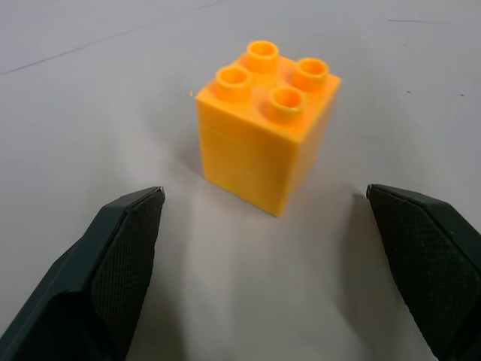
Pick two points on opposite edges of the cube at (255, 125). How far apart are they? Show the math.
Physical span ≈ 4.6 cm
Edge pixels: (225, 188), (289, 59)
Span in the image = √((289 − 225)² + (188 − 59)²) = 144 px
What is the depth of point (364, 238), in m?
0.095
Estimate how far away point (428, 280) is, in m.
0.068
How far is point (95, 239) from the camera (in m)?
0.062
